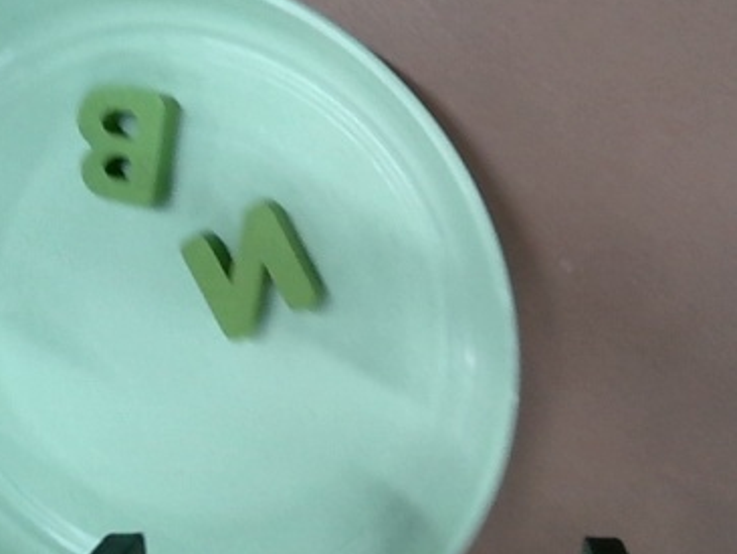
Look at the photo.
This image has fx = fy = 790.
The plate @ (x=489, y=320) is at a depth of 19 cm.
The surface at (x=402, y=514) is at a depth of 22 cm.
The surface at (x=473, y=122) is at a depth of 21 cm.
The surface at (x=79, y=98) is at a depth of 22 cm.
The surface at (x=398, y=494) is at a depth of 22 cm.
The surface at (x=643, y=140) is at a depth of 20 cm.
